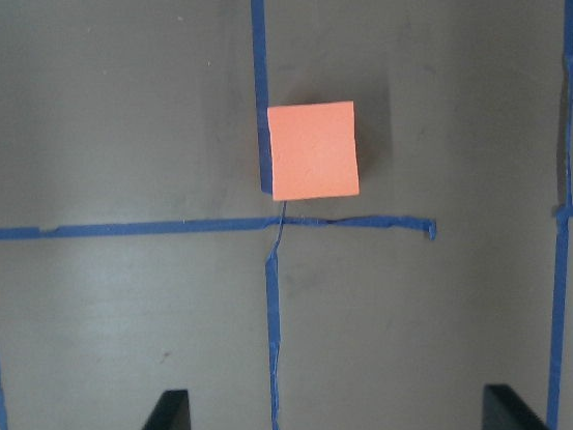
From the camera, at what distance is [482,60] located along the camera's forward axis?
0.369 metres

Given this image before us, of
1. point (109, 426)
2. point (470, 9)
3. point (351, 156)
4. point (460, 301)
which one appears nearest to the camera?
point (351, 156)

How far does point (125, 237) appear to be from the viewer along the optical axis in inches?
15.72

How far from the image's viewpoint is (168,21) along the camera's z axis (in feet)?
1.228

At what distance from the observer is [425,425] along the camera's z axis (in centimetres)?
41.3

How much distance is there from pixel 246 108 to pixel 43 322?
0.251m

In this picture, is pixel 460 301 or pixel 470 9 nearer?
pixel 470 9

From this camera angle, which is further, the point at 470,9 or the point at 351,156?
the point at 470,9

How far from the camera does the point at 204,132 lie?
1.264 feet

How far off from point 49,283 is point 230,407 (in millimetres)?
187

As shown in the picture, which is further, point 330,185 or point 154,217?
point 154,217

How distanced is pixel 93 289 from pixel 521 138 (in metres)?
0.370

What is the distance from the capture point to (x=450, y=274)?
394mm

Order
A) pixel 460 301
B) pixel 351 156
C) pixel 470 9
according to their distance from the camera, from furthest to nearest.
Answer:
pixel 460 301, pixel 470 9, pixel 351 156

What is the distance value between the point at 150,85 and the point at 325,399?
0.298 m

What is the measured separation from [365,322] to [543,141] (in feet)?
0.668

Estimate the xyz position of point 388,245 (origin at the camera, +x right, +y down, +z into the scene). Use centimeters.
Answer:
(8.3, 2.5, 39.2)

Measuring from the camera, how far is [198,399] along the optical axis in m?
0.417

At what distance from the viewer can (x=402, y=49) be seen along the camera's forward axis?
0.371 metres

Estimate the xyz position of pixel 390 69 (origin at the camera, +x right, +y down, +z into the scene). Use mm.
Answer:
(80, -112, 373)

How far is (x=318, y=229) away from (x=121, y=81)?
0.638ft

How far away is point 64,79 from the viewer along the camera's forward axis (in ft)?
1.257

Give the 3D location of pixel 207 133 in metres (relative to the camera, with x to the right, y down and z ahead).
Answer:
(-0.062, -0.065, 0.385)
